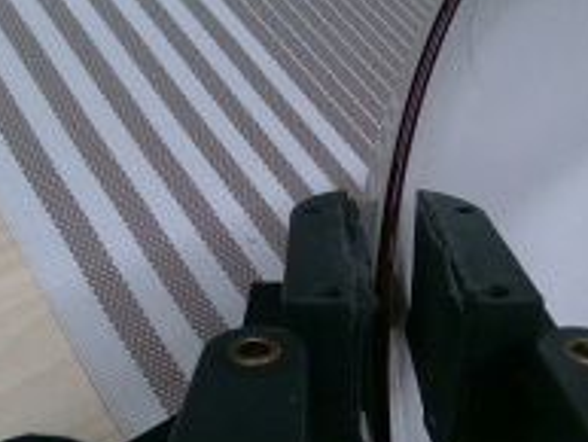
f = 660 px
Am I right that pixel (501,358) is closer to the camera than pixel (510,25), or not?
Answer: Yes.
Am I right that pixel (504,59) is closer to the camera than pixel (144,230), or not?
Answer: Yes.
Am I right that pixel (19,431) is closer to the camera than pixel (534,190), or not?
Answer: No.
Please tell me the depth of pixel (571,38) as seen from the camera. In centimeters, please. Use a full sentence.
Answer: From where the picture was taken, pixel (571,38) is about 14.0 centimeters away.
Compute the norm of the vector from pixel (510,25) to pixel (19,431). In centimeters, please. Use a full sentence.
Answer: Pixel (510,25) and pixel (19,431) sit about 17.1 centimeters from each other.
